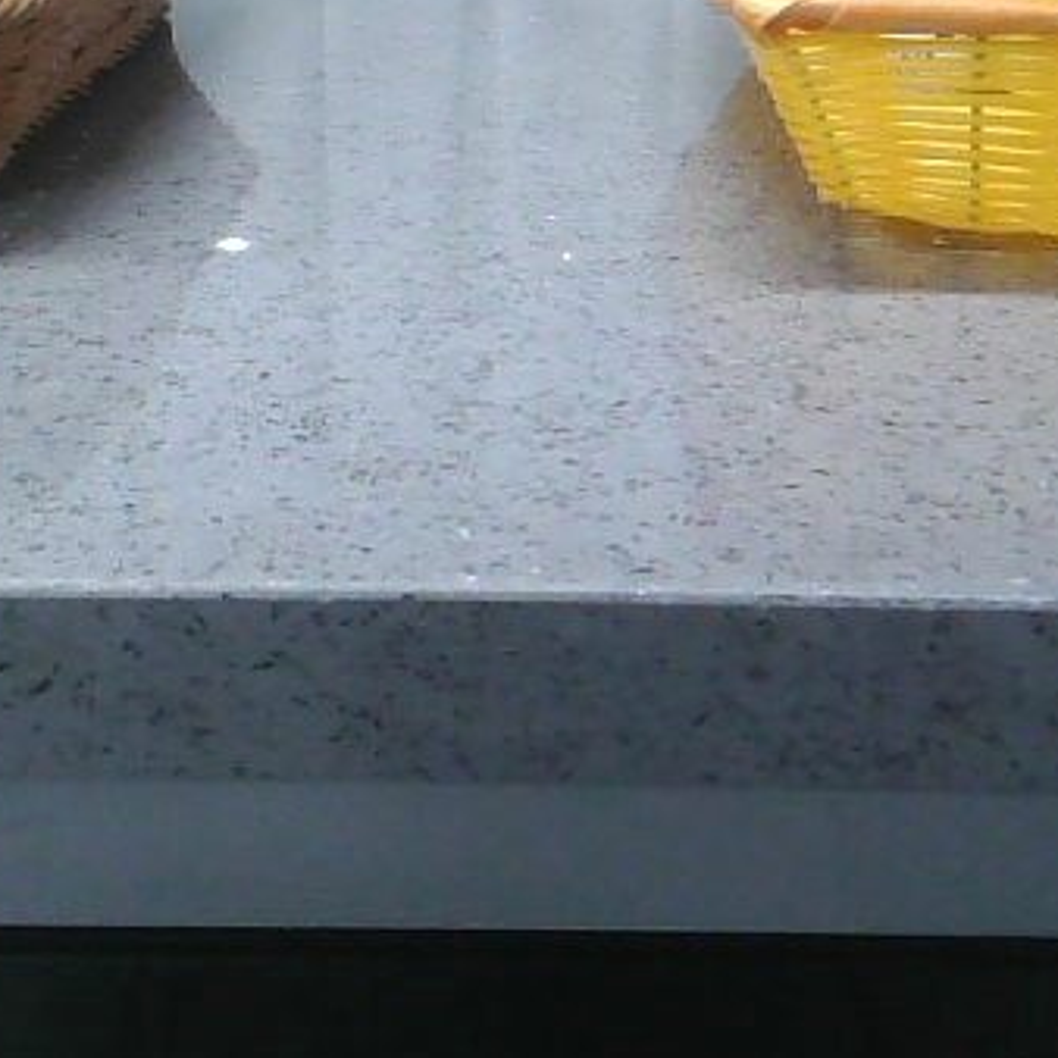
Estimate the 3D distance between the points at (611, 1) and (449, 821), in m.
0.64
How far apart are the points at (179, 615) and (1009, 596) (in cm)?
13.6
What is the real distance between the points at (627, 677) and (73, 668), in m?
0.09
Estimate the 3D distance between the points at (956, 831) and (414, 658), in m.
0.12
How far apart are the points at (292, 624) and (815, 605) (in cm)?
8.6
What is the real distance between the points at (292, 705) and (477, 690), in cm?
3.1
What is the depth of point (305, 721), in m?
0.26
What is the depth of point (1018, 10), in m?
0.33
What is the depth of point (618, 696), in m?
0.26
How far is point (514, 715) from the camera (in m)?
0.26
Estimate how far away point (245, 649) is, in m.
0.26
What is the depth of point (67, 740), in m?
0.26
